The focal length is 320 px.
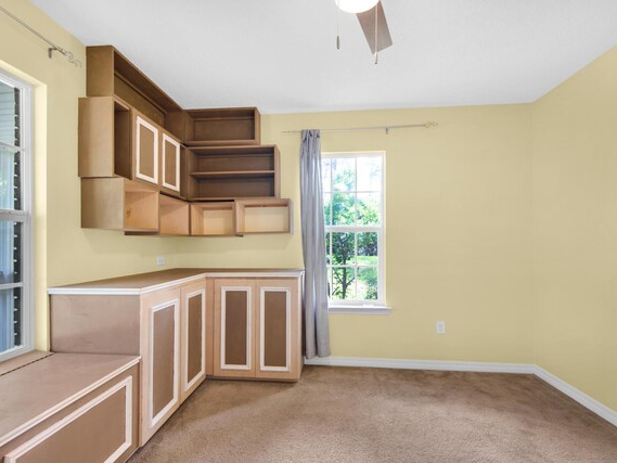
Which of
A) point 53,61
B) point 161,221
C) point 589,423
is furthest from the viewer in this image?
point 161,221

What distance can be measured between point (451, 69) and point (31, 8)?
2775mm

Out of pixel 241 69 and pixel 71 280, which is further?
pixel 241 69

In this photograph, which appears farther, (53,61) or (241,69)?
(241,69)

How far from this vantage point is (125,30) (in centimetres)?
199

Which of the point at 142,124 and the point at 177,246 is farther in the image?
the point at 177,246

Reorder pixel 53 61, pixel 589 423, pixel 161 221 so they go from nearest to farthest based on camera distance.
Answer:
pixel 53 61 → pixel 589 423 → pixel 161 221

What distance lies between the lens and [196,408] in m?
2.36

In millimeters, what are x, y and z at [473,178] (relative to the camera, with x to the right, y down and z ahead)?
(1603, -518, 3182)

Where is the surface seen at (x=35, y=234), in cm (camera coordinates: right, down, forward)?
(-160, 2, 183)

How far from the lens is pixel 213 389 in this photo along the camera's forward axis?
265 centimetres

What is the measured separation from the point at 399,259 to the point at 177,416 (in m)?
2.33

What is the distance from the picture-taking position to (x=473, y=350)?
3153 millimetres

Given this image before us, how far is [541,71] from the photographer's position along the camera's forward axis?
2.57 m

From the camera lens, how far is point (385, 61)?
7.88ft

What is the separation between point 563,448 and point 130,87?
3.93m

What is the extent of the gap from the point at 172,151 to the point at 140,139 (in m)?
0.55

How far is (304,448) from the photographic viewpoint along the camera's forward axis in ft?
6.41

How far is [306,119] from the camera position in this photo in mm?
3319

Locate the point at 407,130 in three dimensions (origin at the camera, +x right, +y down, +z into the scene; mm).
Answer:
(983, -1009, 3244)

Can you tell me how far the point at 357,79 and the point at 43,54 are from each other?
213 centimetres

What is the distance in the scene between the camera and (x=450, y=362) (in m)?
3.15

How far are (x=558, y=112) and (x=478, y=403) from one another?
250 centimetres
